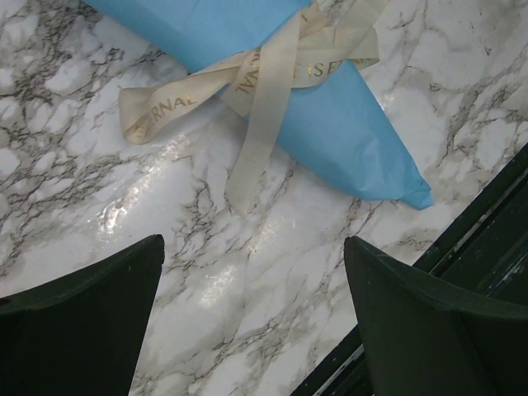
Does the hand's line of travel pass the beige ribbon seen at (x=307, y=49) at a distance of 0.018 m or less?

no

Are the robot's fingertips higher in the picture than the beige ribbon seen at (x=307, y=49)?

no

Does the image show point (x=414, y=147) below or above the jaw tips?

above

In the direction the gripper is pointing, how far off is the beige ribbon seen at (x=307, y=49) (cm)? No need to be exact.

about 14 cm

